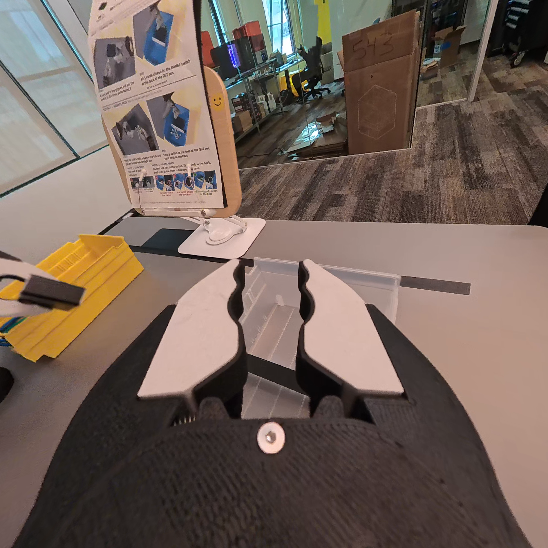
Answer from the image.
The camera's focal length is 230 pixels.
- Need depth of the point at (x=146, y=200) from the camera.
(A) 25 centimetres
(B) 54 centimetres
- (B) 54 centimetres
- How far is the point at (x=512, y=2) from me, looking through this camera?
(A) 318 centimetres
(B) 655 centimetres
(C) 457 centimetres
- (A) 318 centimetres
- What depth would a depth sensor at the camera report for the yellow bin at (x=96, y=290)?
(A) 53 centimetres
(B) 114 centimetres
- (A) 53 centimetres
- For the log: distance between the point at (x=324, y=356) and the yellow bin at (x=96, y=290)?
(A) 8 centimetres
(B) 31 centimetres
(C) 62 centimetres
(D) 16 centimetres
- (C) 62 centimetres
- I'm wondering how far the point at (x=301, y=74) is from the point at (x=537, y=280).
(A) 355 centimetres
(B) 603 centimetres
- (B) 603 centimetres
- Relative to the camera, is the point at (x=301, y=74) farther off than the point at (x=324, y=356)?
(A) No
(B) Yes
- (B) Yes
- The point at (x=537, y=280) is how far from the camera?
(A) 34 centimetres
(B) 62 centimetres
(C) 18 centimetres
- (A) 34 centimetres
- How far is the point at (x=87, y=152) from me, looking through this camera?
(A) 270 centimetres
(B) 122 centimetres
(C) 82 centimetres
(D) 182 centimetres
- (A) 270 centimetres
